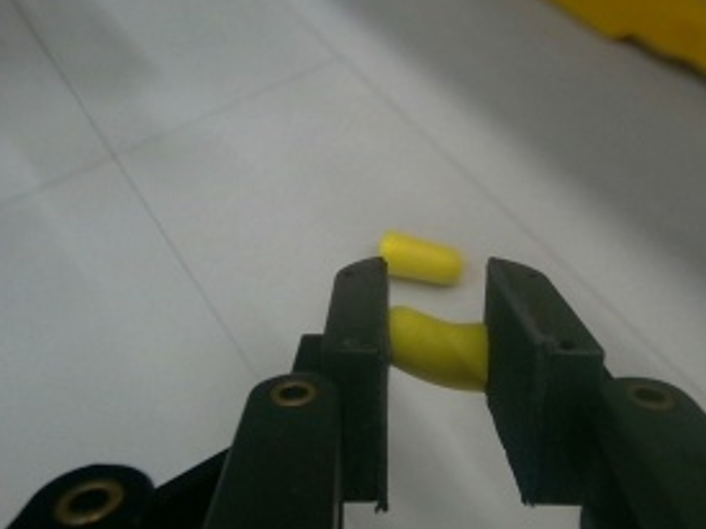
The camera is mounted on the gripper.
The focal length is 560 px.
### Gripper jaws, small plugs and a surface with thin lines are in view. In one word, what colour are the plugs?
Yellow

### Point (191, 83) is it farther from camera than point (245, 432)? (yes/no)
Yes

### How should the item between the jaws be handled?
Hold it gently, without squeezing harder.

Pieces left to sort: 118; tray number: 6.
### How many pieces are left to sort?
There are 118 pieces left to sort.

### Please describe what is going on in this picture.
A dark gripper is holding a small yellow plug between its two jaws. A second yellow plug lies just beyond it on a pale surface marked with thin lines. Part of a darker yellow object shows at the top right corner.

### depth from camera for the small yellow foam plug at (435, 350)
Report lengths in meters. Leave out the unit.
0.088

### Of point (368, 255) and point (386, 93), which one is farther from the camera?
point (386, 93)

